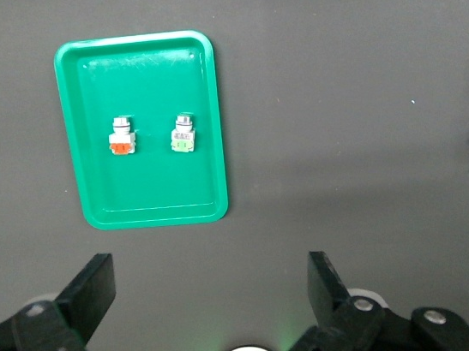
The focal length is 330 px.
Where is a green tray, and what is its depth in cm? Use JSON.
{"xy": [149, 79], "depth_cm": 57.3}
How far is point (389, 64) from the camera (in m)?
0.561
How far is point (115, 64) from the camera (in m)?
0.569
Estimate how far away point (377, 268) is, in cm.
64.3
